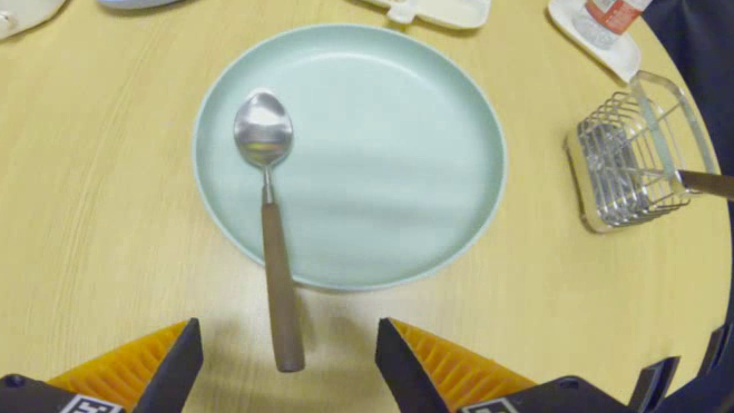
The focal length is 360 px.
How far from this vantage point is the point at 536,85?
0.967 ft

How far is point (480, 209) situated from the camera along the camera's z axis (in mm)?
225

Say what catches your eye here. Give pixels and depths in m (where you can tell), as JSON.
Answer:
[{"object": "table", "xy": [25, 212], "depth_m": 0.175}, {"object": "wire cutlery holder", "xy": [626, 159]}, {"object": "spoon", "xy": [270, 212], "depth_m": 0.189}, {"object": "plate", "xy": [409, 150], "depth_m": 0.243}]

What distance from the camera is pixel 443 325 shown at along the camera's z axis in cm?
21.0

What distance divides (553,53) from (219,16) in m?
0.348

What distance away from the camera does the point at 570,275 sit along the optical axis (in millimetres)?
236

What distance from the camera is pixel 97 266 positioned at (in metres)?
0.180

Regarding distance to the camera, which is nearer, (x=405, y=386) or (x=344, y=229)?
(x=405, y=386)

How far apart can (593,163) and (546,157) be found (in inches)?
1.70

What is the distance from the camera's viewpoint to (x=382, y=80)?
25.8 centimetres

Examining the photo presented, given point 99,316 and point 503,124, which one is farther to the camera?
point 503,124

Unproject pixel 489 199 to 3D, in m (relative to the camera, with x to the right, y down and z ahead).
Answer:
(0.080, -0.004, 0.225)

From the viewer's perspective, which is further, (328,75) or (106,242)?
(328,75)

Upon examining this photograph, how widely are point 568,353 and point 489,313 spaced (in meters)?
0.088

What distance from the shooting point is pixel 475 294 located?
220 mm

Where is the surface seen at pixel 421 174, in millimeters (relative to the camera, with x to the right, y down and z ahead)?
(37, -24, 238)

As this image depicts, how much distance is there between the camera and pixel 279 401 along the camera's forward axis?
177 millimetres

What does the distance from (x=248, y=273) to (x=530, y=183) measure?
21.3cm
